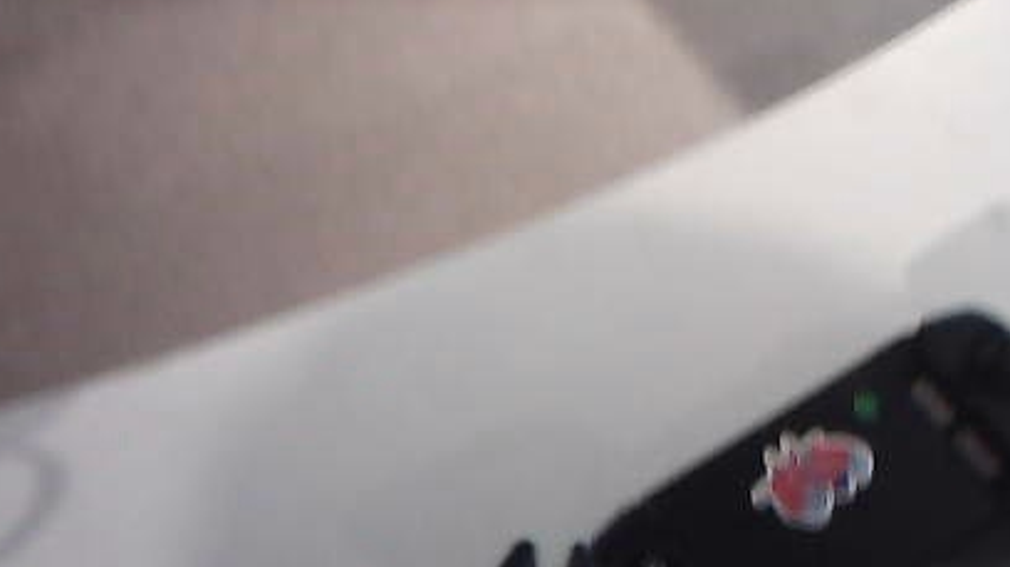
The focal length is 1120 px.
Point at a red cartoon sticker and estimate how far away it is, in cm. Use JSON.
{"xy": [818, 474], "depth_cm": 44.3}
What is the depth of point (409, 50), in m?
1.56
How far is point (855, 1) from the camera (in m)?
1.68
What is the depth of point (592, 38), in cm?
159.9
